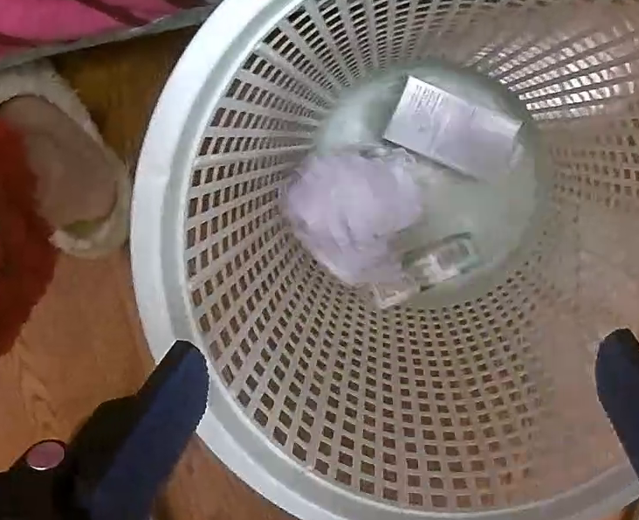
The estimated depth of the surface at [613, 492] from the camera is 0.187 m.
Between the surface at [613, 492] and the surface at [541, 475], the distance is 0.035 m.
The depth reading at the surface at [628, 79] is 0.205 m.
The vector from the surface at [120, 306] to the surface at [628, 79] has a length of 0.398 m.
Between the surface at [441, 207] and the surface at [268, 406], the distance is 0.198 m.
